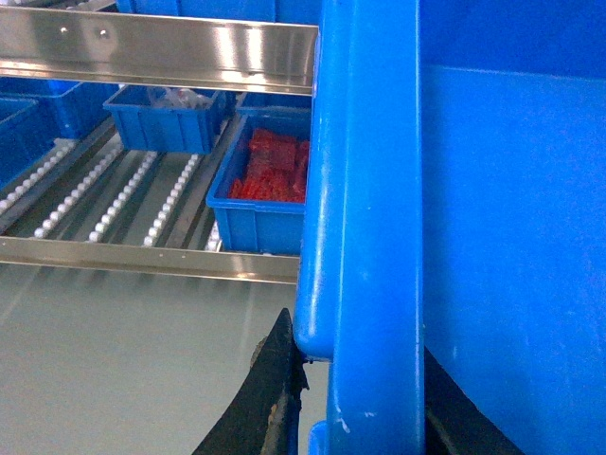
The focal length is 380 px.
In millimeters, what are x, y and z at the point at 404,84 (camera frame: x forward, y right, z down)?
(76, 19, -30)

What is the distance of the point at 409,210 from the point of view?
69 mm

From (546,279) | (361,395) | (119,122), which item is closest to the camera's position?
(361,395)

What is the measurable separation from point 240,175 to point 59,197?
1.845ft

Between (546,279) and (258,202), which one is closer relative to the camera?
(546,279)

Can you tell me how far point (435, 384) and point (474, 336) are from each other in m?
0.159

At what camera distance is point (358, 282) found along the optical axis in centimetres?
6.7

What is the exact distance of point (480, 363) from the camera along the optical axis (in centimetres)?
20.6

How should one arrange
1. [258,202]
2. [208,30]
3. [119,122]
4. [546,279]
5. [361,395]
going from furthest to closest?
[119,122], [258,202], [208,30], [546,279], [361,395]

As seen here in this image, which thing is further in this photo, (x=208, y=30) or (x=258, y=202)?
(x=258, y=202)

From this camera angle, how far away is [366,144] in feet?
0.239

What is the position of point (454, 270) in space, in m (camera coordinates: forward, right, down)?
(0.228, 0.086, 0.021)

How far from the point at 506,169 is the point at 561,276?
0.251 ft

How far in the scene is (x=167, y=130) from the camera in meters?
1.280

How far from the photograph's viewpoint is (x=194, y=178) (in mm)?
1244

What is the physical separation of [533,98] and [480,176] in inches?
3.21

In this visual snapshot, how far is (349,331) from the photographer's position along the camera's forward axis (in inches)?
2.56

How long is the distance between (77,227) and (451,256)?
1.150 meters

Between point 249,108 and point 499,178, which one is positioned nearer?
point 499,178

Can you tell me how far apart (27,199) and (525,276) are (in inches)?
50.46

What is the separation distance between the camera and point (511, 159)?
255 millimetres

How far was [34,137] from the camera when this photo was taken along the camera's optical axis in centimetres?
123.1

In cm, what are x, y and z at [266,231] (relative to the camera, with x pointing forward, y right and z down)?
(95.3, -11.2, -0.9)
